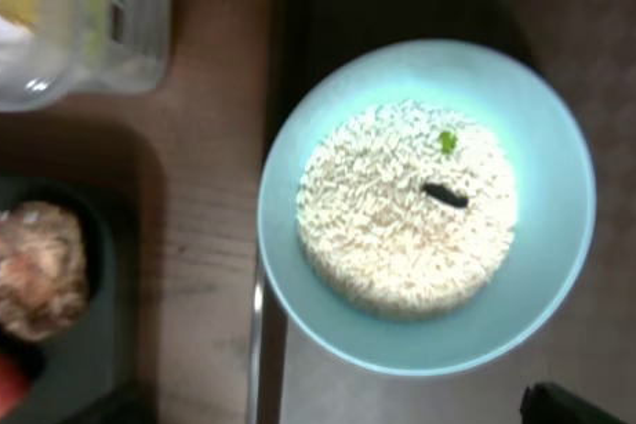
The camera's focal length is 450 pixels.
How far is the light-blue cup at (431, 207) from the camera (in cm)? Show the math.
Real span ≈ 11.9 cm
Edges: (258, 207), (593, 207)
Span in the image = 593 - 258 = 335 px
Depth = focal length × real span / span in the image = 450 × 11.9 / 335 = 16.0 cm
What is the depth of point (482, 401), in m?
0.23
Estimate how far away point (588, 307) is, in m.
0.22
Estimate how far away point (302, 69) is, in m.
0.19
